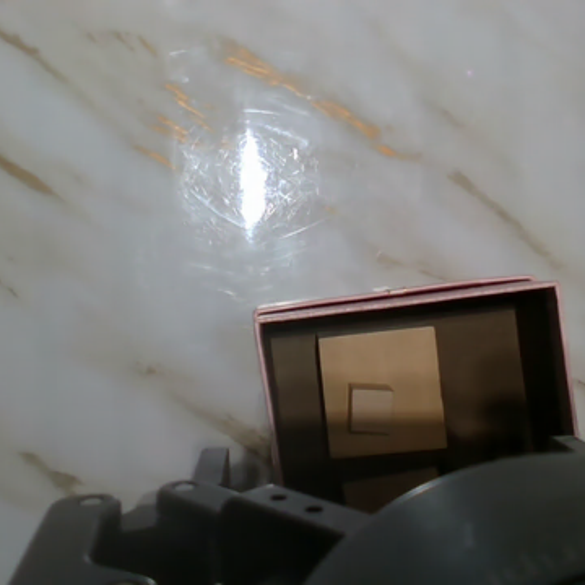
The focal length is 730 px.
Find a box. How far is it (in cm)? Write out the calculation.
Location: (418, 389)
Endpoints: (271, 414), (567, 376)
Span in the image = sqrt((567 - 271)^2 + (414 - 376)^2) = 298 px
True span: about 14.6 cm
Depth = focal length * true span / span in the image = 730 * 14.6 / 298 = 35.8 cm
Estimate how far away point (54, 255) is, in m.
0.427
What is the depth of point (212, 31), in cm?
42.5
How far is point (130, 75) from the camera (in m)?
0.426
